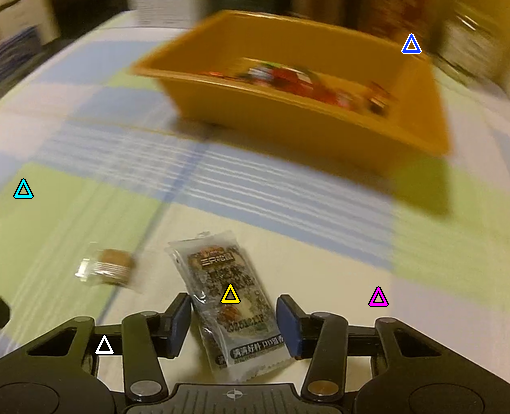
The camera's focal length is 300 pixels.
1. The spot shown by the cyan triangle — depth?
approx. 22.0 cm
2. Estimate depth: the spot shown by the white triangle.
approx. 7.5 cm
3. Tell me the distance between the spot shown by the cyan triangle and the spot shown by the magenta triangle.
approx. 30.5 cm
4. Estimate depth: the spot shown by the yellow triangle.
approx. 13.4 cm
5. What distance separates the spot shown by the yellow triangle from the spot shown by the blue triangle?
approx. 48.9 cm
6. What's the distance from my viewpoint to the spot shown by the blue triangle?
approx. 39.6 cm
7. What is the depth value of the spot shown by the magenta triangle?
approx. 17.5 cm
